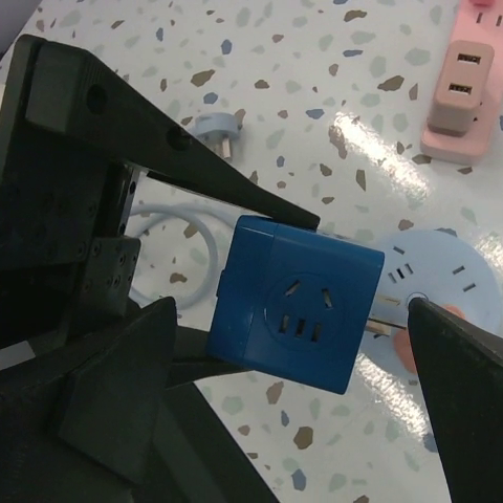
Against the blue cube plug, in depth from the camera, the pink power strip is farther.
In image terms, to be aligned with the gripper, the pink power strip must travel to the left.
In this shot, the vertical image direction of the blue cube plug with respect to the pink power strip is down.
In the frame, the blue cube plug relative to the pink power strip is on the left.
